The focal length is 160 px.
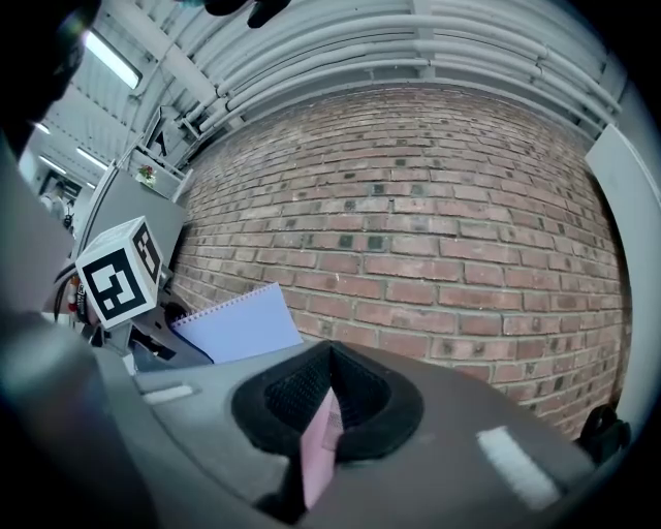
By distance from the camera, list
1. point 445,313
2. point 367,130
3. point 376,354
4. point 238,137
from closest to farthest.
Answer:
point 376,354 → point 445,313 → point 367,130 → point 238,137

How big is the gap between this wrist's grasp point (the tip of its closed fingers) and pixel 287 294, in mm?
345

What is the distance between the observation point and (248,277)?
19.64 inches

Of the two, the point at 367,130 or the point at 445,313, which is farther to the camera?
the point at 367,130

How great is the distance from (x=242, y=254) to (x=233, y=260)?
4.9 centimetres

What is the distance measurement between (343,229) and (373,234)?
84 millimetres

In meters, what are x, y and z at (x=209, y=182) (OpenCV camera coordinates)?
(-0.885, -0.602, 0.901)

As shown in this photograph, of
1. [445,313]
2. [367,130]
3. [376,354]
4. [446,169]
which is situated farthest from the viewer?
[367,130]

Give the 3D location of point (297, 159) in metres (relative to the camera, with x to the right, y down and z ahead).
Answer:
(-0.137, -0.452, 0.595)

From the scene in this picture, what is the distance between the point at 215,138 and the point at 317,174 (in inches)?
78.33

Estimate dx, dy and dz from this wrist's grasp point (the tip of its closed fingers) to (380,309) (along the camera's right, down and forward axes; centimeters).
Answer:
(12.4, 5.1, 23.5)

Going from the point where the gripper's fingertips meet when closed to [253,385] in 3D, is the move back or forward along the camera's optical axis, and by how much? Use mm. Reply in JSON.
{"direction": "back", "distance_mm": 56}

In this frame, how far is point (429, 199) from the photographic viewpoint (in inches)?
14.54

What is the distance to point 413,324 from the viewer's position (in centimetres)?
30.9

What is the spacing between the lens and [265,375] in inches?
2.33

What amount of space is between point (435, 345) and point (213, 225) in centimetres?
99.6

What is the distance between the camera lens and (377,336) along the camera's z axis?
32.8 centimetres

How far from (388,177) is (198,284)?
89.0cm

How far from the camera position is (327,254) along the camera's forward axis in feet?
1.384

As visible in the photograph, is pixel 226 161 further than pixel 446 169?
Yes

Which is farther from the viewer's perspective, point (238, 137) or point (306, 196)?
point (238, 137)

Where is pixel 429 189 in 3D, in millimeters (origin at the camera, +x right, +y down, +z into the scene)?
(283, -213, 376)

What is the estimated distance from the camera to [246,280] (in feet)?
1.635

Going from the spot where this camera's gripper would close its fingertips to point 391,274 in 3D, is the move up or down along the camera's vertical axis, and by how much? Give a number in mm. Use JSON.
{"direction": "up", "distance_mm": 29}

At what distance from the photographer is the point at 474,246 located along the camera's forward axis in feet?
0.988

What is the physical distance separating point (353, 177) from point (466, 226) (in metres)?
0.363

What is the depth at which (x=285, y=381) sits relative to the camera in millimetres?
61
